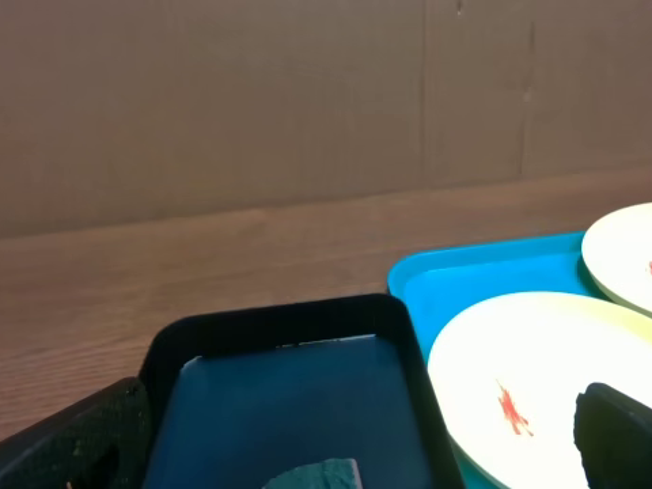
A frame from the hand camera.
depth reading for pixel (300, 447): 277 mm.
pixel (527, 48) camera depth: 541 mm.
which nearer pixel (397, 385) vs pixel (189, 91): Pixel (397, 385).
closer one (pixel (519, 103), pixel (587, 424)): Pixel (587, 424).
lens-to-pixel (378, 184) distance: 619 mm.
